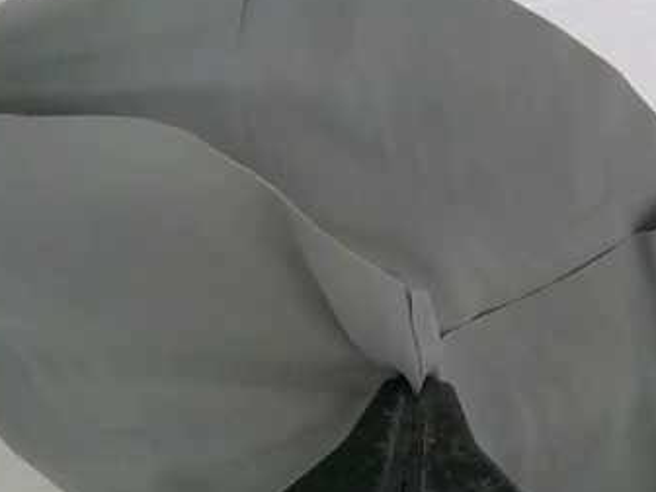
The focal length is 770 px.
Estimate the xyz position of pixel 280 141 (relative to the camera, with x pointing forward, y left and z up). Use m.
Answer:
(0.183, 0.010, 0.024)

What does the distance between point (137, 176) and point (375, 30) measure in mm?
63

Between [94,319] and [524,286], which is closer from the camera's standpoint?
[94,319]

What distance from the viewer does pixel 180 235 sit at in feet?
0.60

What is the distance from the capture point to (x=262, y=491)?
20.9cm

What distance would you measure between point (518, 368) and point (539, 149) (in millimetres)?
66

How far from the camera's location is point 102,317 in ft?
0.60

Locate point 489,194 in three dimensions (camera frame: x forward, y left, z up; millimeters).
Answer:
(199, -43, 14)

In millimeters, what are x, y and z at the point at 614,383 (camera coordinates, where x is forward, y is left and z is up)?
(233, -92, -44)

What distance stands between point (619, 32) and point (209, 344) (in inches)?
5.09

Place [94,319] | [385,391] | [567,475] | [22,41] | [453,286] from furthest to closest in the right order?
1. [567,475]
2. [453,286]
3. [94,319]
4. [22,41]
5. [385,391]

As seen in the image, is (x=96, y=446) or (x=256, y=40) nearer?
(x=256, y=40)

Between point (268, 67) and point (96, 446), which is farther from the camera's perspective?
point (96, 446)

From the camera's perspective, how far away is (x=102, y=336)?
186 millimetres

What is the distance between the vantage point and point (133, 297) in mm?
184

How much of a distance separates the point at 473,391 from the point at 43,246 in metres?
0.12

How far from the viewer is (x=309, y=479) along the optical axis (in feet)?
0.30

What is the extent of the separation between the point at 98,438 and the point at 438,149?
11.1cm

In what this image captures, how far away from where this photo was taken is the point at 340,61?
0.18 meters

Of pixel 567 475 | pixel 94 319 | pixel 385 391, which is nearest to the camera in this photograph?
pixel 385 391

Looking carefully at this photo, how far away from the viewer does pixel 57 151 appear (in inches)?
6.82

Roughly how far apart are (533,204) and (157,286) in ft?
0.32

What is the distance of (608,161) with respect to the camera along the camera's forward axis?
0.20m
